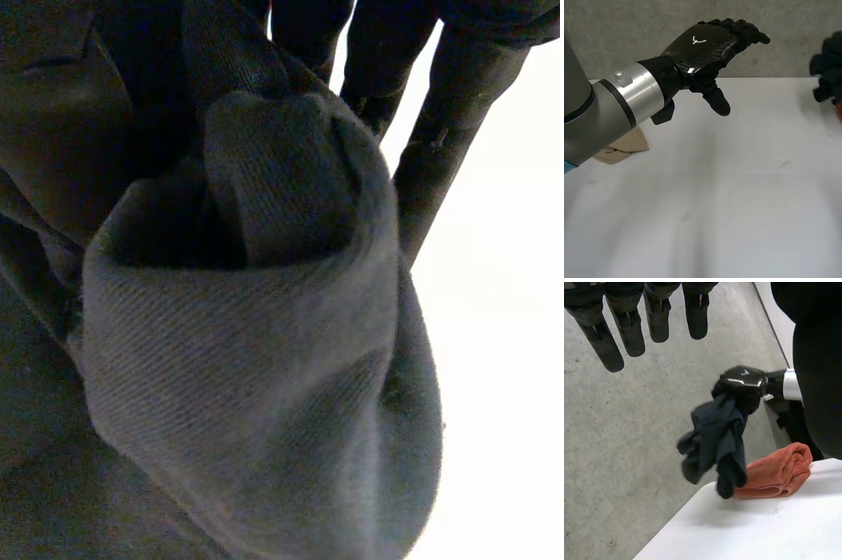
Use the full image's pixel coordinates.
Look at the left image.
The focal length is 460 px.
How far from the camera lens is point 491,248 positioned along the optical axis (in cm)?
53.6

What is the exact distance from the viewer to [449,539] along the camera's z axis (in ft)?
1.53

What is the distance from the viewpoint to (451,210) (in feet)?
1.76

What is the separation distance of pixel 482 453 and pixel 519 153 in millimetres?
346

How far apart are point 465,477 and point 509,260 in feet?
0.78

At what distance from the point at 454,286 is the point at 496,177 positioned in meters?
0.14

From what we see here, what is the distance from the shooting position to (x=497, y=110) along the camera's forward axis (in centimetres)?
57.3

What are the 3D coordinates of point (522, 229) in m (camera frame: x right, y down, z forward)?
(0.275, -0.058, 0.546)

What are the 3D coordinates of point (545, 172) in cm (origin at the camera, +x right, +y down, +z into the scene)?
(31.2, -12.8, 56.5)

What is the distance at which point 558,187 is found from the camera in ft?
1.85

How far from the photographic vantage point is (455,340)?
507mm

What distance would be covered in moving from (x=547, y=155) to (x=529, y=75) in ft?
0.35

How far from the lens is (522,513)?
0.48 metres

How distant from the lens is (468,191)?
0.55m

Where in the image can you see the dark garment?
(257, 351)
